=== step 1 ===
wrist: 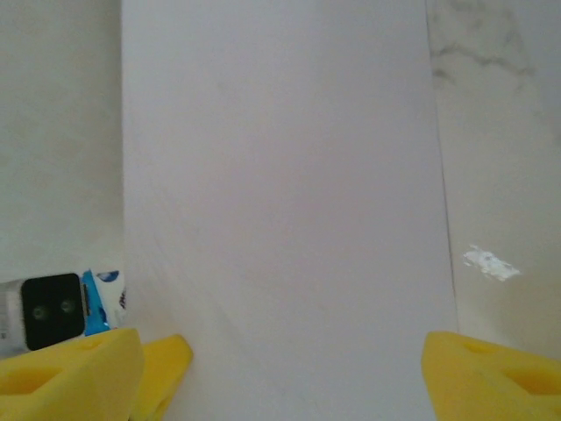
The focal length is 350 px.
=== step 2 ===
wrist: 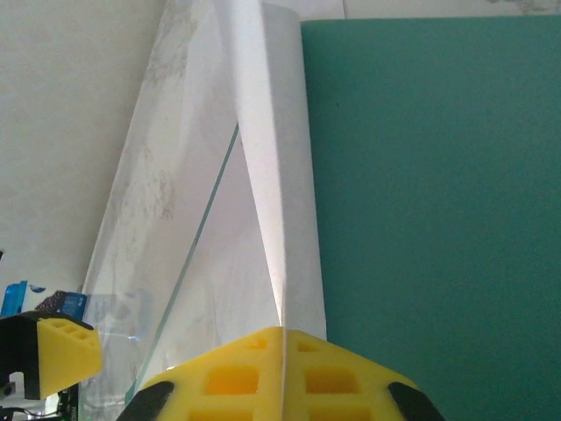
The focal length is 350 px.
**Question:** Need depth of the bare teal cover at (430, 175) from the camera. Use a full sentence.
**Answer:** The picture puts the bare teal cover at (430, 175) at a depth of 10.5 cm.

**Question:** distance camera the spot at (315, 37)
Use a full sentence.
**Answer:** The camera's distance to the spot at (315, 37) comes out to 16.5 cm.

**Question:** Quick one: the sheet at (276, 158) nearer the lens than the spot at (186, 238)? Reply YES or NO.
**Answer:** YES

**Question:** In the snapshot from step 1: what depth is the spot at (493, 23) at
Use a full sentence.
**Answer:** Along the camera's viewing axis, the spot at (493, 23) is 7.6 cm out.

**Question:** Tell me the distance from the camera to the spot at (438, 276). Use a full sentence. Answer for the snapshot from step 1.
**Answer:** The camera's distance to the spot at (438, 276) comes out to 10.6 cm.

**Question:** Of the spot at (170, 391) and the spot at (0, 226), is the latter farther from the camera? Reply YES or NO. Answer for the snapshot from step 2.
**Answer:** YES

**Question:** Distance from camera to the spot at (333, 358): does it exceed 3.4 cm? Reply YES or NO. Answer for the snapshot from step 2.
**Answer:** YES

